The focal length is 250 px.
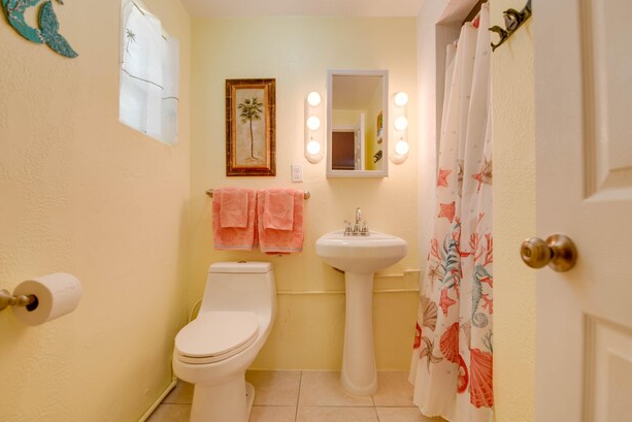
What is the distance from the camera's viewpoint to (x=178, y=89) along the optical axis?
4.65 feet

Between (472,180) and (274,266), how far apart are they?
3.69ft

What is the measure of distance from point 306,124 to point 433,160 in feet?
2.47

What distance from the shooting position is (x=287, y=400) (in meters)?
1.26

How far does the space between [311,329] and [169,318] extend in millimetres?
787

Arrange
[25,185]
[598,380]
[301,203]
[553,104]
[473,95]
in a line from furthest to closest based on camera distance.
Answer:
1. [301,203]
2. [473,95]
3. [25,185]
4. [553,104]
5. [598,380]

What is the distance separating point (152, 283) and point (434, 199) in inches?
57.4

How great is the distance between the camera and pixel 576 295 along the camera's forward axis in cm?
37

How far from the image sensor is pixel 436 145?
4.29 feet

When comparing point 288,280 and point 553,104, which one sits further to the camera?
point 288,280

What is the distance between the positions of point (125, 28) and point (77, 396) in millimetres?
1384

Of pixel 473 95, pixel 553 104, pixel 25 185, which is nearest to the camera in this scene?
pixel 553 104

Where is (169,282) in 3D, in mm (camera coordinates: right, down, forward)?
(-775, 379, 1344)

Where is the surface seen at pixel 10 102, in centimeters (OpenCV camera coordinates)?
(-80, -28, 68)

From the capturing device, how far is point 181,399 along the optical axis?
1278 millimetres

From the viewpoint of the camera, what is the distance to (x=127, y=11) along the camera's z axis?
1067 millimetres

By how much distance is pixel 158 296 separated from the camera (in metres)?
1.25

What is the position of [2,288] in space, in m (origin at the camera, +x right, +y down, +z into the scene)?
(-0.80, 0.20, 0.65)

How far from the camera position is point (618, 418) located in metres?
0.32

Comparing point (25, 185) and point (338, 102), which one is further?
point (338, 102)

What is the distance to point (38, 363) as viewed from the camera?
28.7 inches

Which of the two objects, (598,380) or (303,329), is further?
(303,329)

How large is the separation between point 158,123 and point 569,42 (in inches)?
59.7
